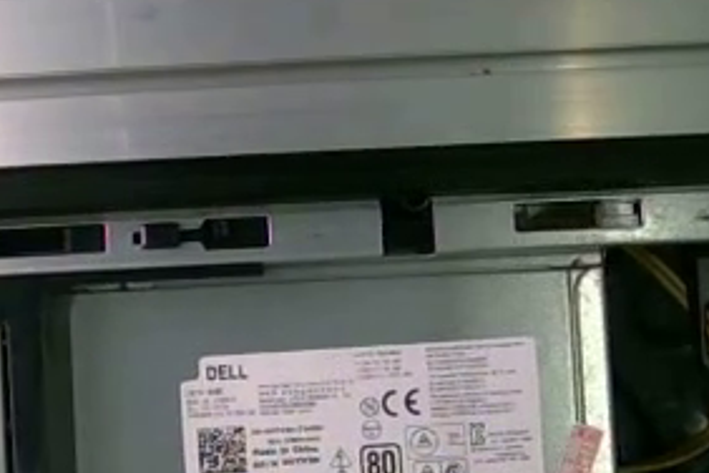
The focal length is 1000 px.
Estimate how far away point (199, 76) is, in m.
0.378
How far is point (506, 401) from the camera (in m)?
0.215
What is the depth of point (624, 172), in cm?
20.5
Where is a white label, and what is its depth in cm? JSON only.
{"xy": [375, 444], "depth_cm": 21.4}
